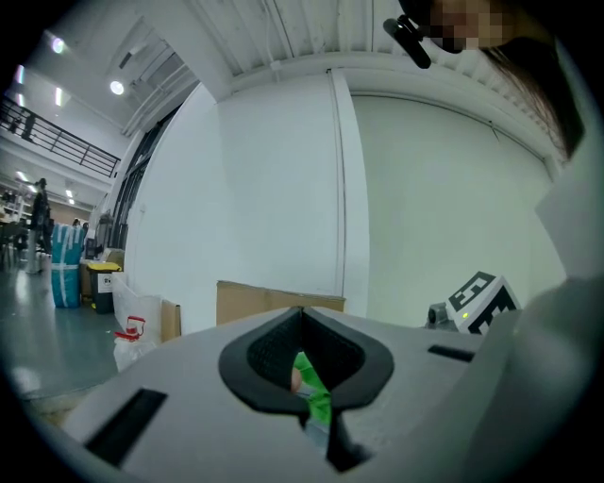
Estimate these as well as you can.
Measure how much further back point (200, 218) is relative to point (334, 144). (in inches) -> about 4.4 inches
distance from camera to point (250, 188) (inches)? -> about 28.9 inches
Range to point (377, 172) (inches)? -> about 31.0 inches
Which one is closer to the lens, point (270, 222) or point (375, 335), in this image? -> point (375, 335)
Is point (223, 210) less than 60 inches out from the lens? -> yes
